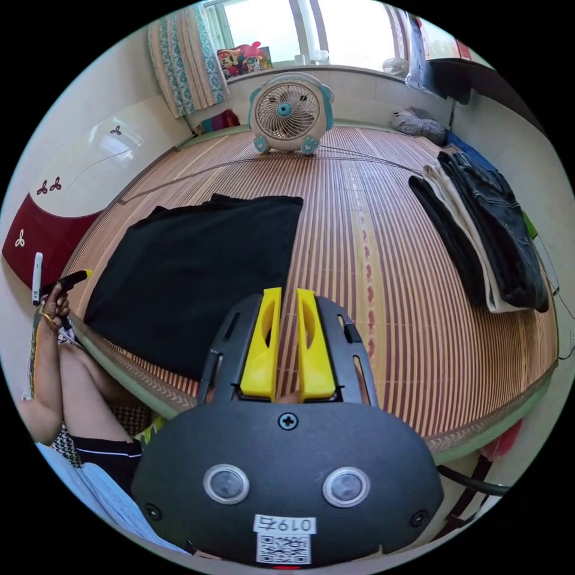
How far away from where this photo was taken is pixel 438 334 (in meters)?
0.281

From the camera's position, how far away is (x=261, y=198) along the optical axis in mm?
521

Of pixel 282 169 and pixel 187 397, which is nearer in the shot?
pixel 187 397

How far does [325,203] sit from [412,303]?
403 millimetres

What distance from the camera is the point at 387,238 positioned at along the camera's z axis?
412mm

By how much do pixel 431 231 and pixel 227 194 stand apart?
0.769m

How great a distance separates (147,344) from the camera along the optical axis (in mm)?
358

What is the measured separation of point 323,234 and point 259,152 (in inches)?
33.28

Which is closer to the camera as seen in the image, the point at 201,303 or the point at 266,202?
the point at 201,303

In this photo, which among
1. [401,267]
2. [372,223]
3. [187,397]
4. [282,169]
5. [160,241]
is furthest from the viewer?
[282,169]

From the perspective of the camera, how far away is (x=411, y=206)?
1.521 feet

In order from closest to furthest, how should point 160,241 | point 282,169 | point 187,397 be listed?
point 187,397 → point 160,241 → point 282,169

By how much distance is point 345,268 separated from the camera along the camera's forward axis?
1.282ft

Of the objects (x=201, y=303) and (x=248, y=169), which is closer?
(x=201, y=303)

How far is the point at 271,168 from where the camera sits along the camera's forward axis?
68.3 centimetres

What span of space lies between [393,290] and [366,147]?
3.452 ft

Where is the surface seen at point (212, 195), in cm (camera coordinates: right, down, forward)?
(-31.4, -38.9, 57.9)

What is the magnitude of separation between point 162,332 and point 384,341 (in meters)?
0.535

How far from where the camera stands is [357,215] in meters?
0.466

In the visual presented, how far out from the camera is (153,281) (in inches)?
17.34

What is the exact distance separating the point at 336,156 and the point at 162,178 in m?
1.404

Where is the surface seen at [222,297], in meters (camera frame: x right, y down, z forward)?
(-0.162, 0.014, 0.385)

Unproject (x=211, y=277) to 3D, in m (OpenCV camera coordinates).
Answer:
(-0.206, -0.036, 0.415)
